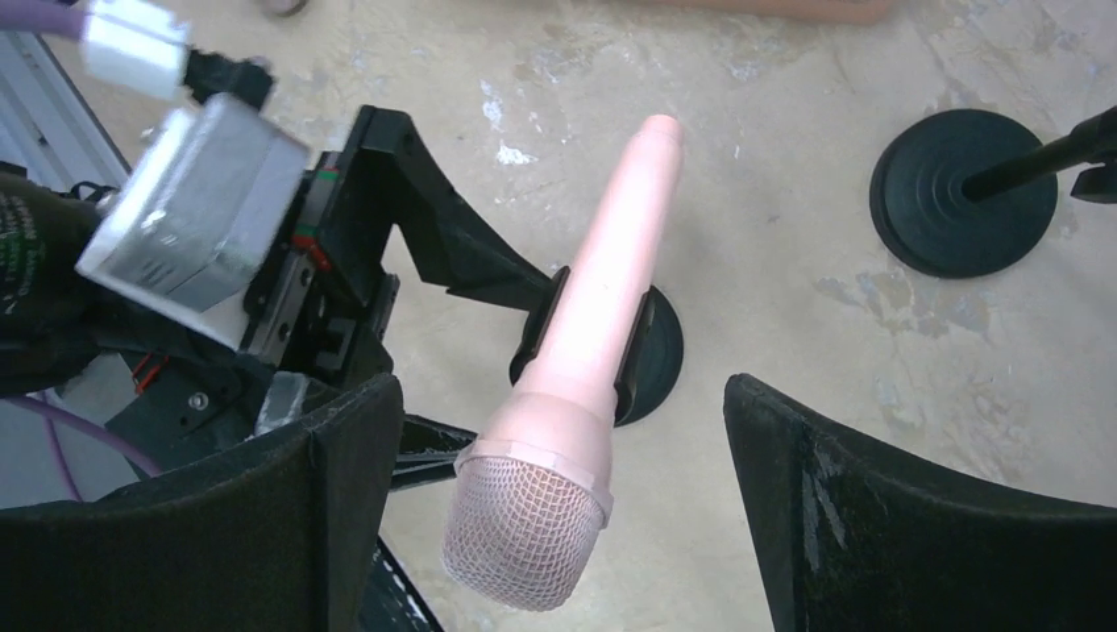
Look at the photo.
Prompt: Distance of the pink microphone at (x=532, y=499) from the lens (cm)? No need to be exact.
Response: 15

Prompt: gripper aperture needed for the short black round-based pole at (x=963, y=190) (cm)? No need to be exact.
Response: 11

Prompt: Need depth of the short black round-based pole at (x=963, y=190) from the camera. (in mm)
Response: 364

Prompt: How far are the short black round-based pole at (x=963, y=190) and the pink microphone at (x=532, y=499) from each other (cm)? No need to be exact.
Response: 36

